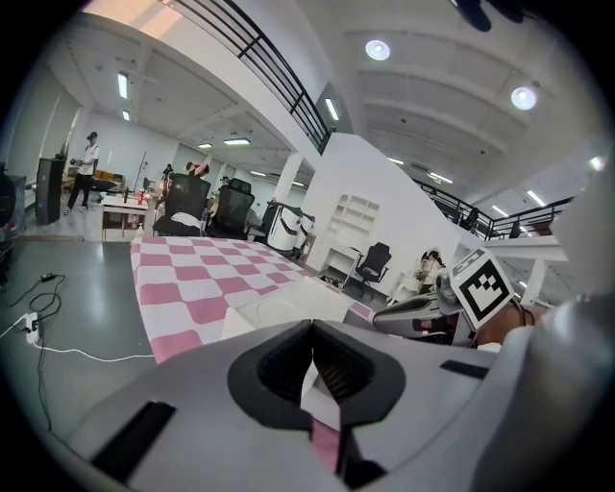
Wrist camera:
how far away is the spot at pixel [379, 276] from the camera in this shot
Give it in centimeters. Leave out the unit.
277.6
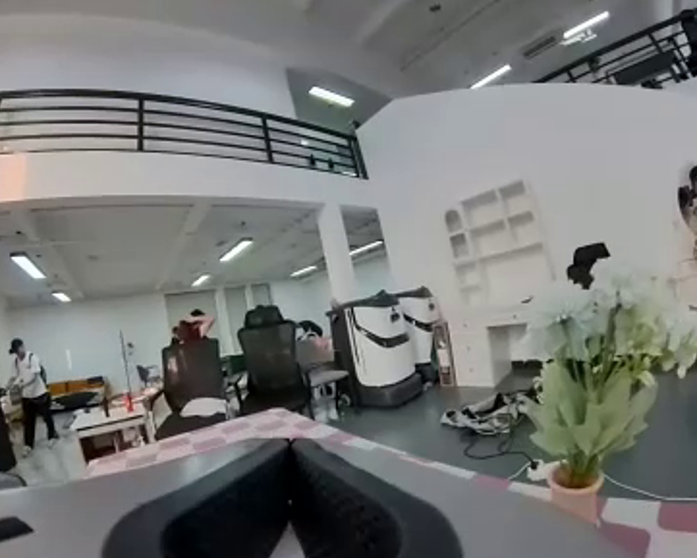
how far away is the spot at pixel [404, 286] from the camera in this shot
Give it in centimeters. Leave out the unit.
380.2
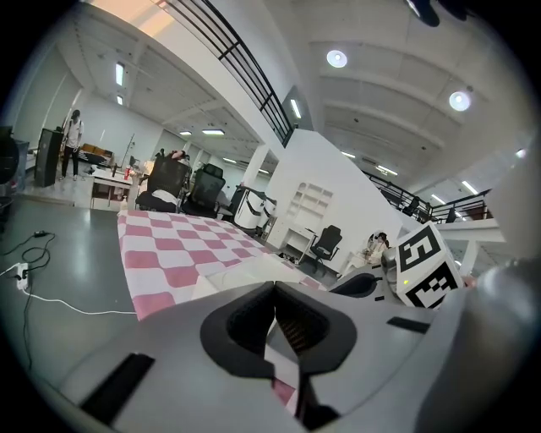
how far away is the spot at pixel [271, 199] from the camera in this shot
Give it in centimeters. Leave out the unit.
341.4
